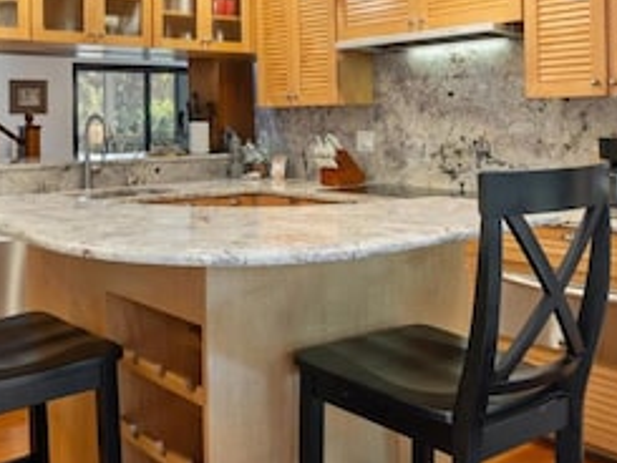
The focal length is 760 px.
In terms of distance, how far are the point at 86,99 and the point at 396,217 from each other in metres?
4.55

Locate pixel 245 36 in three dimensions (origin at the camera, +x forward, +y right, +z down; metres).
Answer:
(4.51, -0.38, -1.18)

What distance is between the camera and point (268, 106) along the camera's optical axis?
4782mm

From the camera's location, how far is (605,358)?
308 cm

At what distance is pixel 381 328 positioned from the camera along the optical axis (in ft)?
6.42

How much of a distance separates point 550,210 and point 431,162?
2812 millimetres

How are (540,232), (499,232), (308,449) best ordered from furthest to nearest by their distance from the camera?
1. (540,232)
2. (308,449)
3. (499,232)

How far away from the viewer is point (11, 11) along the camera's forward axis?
11.2 ft

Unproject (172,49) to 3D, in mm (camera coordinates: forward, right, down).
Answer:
(4081, -756, -1017)

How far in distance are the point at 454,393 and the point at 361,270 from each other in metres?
0.45

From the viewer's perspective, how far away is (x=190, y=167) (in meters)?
4.51

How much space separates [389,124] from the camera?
14.2ft

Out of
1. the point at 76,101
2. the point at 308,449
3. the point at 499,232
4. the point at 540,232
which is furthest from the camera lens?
the point at 76,101

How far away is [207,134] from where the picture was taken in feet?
15.3

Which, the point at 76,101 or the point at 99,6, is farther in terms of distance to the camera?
the point at 76,101

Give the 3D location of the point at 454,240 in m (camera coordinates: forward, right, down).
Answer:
(1.76, 0.30, 0.01)

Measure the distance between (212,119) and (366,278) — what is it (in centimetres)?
305

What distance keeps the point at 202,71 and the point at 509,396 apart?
360 cm

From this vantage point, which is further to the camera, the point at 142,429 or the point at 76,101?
the point at 76,101

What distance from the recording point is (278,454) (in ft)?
5.78

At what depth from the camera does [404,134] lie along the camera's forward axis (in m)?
4.28

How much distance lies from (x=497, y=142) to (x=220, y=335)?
2.61 m

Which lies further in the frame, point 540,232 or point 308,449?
point 540,232
